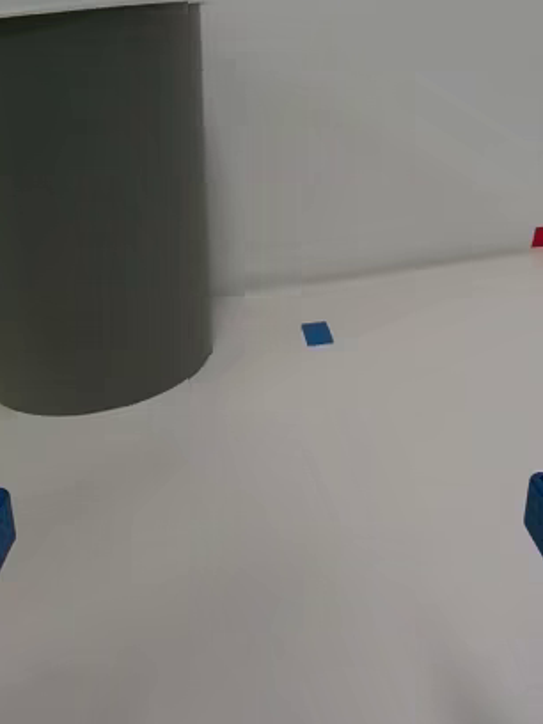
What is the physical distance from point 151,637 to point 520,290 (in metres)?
0.39

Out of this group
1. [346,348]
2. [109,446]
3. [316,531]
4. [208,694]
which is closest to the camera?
[208,694]

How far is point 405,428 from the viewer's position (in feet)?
1.27

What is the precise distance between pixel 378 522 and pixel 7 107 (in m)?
0.26

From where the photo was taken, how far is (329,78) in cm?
51.8

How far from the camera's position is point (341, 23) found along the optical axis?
1.635ft

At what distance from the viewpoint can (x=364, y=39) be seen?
507mm

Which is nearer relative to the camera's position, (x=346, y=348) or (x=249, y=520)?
(x=249, y=520)

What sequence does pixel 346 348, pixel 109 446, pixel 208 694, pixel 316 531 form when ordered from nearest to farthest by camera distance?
pixel 208 694 → pixel 316 531 → pixel 109 446 → pixel 346 348

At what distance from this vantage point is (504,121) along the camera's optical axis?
55.6 cm

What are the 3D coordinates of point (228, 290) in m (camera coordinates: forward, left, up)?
(0.594, 0.037, 0.062)

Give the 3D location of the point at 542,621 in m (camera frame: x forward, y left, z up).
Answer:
(0.267, -0.101, -0.096)

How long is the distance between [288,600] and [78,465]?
0.15 meters

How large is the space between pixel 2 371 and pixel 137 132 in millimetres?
171

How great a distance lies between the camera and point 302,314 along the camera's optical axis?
21.08 inches

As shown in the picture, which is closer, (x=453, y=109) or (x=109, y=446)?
(x=109, y=446)

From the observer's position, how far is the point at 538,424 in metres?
0.38

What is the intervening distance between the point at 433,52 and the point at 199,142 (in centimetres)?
22.7

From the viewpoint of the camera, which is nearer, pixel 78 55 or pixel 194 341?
pixel 78 55

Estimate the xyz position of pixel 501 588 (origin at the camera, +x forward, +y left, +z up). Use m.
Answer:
(0.283, -0.091, -0.089)

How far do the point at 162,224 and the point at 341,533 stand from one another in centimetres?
19.9

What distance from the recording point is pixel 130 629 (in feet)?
0.92

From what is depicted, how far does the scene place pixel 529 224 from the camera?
607 millimetres
